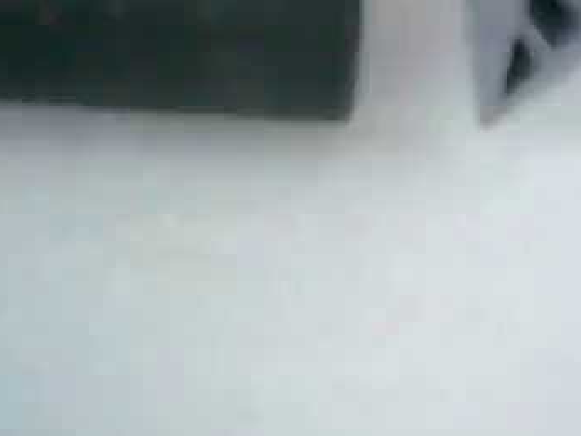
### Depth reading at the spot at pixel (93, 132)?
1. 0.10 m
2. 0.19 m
1.

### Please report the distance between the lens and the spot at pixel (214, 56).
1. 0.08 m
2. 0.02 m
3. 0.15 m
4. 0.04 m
1.

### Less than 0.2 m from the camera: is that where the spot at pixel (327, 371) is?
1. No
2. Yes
2.

